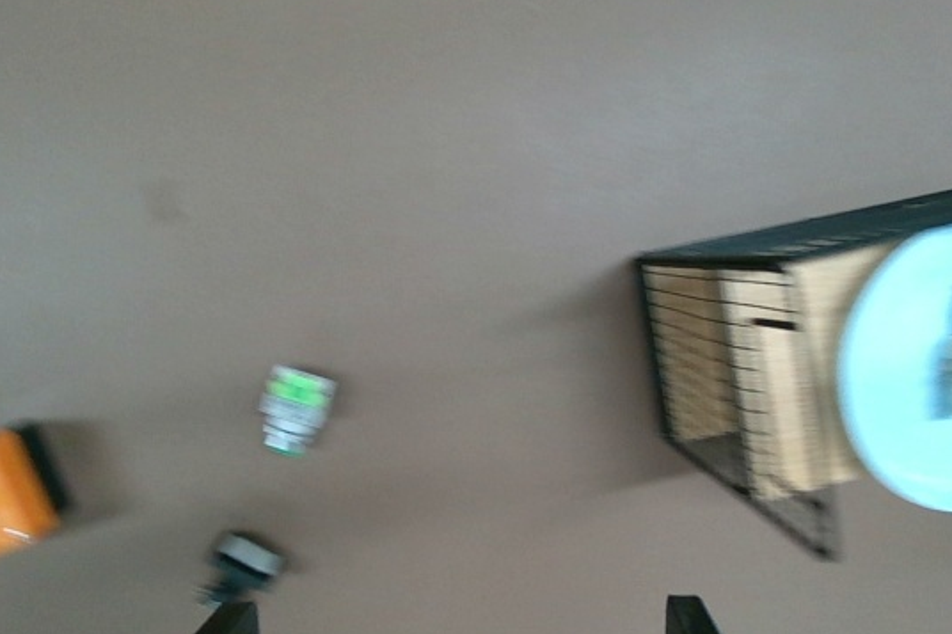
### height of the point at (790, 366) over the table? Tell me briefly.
Measured up from the table, the point at (790, 366) is at 21.2 cm.

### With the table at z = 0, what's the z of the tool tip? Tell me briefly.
The tool tip's height over the table is 39.5 cm.

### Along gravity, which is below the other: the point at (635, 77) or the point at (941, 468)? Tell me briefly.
The one that's lower is the point at (635, 77).

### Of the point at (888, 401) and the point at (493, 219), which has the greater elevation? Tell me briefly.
The one that's higher is the point at (888, 401).

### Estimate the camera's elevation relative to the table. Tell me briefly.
The lens's height over the table is 54.8 cm.

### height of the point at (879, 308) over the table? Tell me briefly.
The point at (879, 308) is 16.8 cm above the table.

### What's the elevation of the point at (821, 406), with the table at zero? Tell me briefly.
The point at (821, 406) is 18.3 cm above the table.

